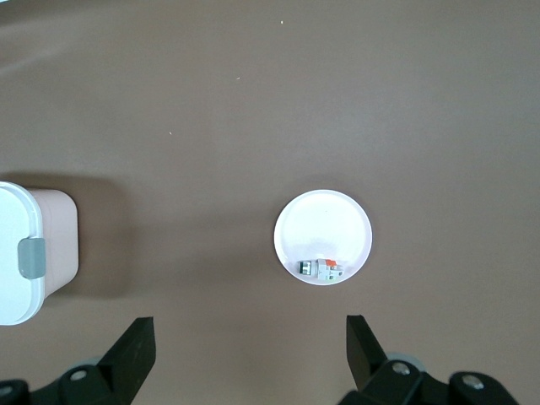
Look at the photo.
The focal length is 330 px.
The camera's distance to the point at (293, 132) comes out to 0.621 m.
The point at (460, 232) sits 0.618 m from the camera.
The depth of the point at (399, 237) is 0.627 m.
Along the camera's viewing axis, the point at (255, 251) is 0.650 m out.
